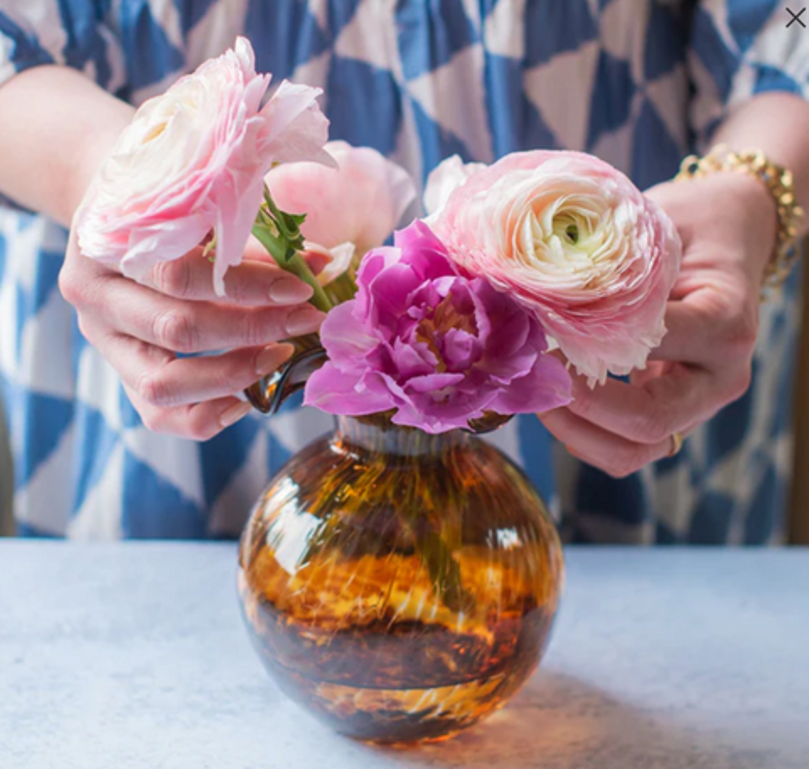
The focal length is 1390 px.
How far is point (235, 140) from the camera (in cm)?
39.9
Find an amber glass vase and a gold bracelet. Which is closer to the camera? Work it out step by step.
Amber glass vase: pixel (398, 579), depth: about 47.7 cm
Gold bracelet: pixel (777, 193), depth: about 63.4 cm
Compare the depths: 47.7 < 63.4
Answer: amber glass vase
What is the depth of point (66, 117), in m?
0.598
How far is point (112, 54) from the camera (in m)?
0.678
